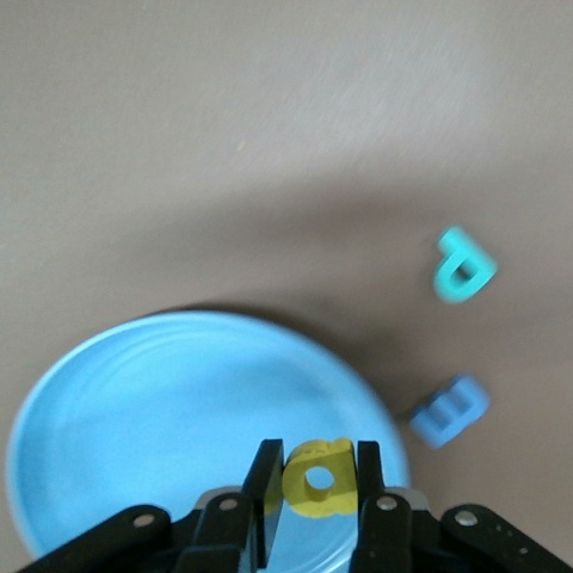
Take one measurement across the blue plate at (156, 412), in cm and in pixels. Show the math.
Physical span ~ 17.8 cm
Edges: (8, 452), (365, 384)
Span in pixels = sqrt((365 - 8)**2 + (452 - 384)**2) = 363 px
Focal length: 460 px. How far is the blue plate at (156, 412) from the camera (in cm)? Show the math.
Depth = focal length * physical span / span in pixels = 460 * 17.8 / 363 = 22.6 cm
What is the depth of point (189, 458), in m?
0.249
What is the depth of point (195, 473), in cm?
25.1
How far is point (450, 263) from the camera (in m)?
0.219
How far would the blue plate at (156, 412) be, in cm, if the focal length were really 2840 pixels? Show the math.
Depth = focal length * physical span / span in pixels = 2840 * 17.8 / 363 = 139.3 cm
